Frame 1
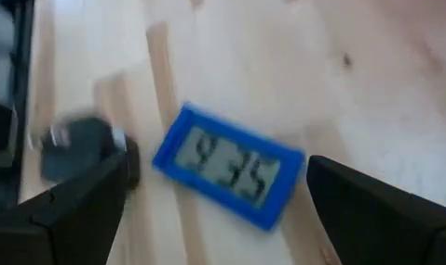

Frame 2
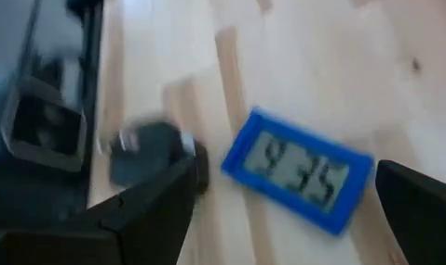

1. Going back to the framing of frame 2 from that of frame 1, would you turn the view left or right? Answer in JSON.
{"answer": "left"}
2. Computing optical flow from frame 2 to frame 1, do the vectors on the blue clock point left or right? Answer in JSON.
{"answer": "left"}
